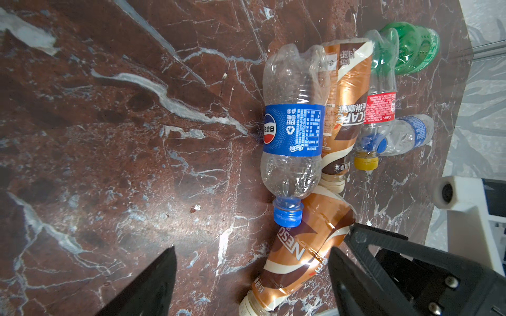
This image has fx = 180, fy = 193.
### If the gripper is at the image centre, which way, left or right, must it move in the image to get away from the green bottle at 419,38?
left

### Which direction, left or right, is a sideways-moving arm going if it passes over the green bottle at 419,38 before the blue-labelled bottle at 296,74?
left

